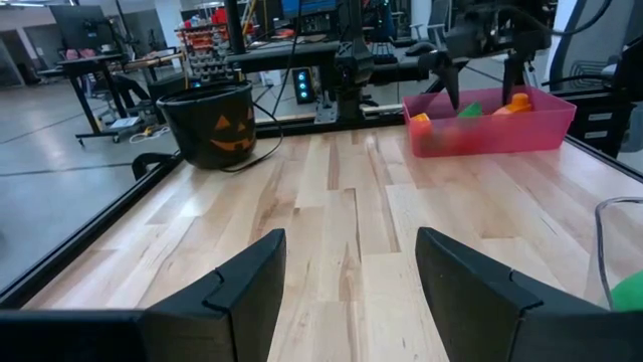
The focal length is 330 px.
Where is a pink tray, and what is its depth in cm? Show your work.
Position in the image: (532, 131)
Opposite edges: (407, 127), (574, 115)
Size in pixels = sqrt((574 - 407)^2 + (127 - 115)^2) = 167 px
Actual size ≈ 25.0 cm
Distance = focal length * actual size / size in pixels = 330 * 25.0 / 167 = 49.4 cm
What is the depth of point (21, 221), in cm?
231.6
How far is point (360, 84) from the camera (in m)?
0.70
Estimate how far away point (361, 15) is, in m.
0.65
